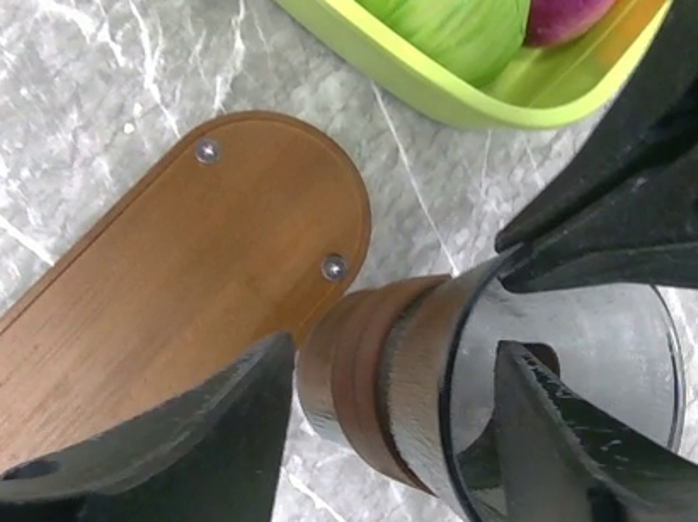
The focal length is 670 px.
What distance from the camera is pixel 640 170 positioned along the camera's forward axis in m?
0.124

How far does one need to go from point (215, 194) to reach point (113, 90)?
0.076 metres

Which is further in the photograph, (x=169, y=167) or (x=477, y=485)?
(x=169, y=167)

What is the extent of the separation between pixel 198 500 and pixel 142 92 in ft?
0.928

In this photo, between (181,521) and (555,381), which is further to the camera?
(555,381)

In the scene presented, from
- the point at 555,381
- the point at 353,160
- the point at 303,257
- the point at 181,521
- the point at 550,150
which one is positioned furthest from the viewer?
the point at 550,150

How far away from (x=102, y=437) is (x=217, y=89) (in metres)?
0.275

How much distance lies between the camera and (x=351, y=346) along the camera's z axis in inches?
8.05

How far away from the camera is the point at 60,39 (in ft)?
1.078

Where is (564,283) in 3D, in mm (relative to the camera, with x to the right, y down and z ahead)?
(54, 6, 163)

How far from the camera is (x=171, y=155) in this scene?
0.307 meters

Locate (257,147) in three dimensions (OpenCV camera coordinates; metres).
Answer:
(-0.041, -0.053, 0.316)

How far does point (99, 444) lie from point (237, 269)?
218 mm

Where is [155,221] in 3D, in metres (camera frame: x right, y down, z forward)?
(-0.083, -0.017, 0.301)

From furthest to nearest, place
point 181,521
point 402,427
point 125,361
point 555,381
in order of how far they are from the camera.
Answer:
point 125,361
point 402,427
point 555,381
point 181,521

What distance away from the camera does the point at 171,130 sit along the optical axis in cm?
33.5

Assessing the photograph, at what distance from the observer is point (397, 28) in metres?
0.288

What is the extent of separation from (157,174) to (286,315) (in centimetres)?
8.5

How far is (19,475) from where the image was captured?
0.257 feet

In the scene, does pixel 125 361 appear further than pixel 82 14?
No

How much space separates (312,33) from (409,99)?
0.212 ft

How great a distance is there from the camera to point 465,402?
22.1 centimetres

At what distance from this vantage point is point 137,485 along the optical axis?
0.233 feet
